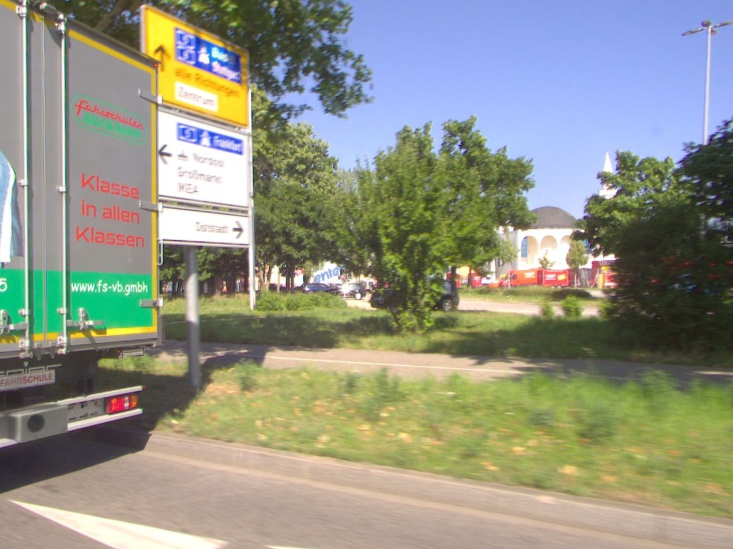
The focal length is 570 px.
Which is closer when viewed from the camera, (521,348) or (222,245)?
(222,245)

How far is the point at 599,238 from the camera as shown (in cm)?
3444

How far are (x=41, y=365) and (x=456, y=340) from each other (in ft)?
37.5

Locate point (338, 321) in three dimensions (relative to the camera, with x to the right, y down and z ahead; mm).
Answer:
(-985, 1557, 19507)

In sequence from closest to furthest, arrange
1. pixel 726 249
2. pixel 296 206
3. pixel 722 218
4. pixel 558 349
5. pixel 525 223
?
pixel 726 249, pixel 558 349, pixel 722 218, pixel 525 223, pixel 296 206

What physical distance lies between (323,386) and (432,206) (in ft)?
21.7

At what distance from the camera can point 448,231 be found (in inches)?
592

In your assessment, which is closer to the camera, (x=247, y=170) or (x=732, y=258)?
(x=247, y=170)

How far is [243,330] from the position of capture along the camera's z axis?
53.1ft

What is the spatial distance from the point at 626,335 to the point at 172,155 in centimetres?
1214

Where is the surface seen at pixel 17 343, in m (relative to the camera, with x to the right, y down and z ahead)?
(-2.42, 0.46, 3.66)

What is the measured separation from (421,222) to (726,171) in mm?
5759

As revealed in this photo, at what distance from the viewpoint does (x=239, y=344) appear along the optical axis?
47.1 ft

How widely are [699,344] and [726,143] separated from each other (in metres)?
3.86

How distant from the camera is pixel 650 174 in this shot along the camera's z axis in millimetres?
31351

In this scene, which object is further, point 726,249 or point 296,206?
point 296,206

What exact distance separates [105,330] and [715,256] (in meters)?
10.7

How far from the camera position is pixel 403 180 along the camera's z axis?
13756 mm

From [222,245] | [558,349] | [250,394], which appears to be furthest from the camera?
[558,349]

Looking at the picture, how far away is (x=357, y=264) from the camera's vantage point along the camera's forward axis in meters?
14.6

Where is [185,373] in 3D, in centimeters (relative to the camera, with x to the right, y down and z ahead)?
(-304, 159, 917)

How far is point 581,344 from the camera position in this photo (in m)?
13.6

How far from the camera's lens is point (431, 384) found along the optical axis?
7.95m
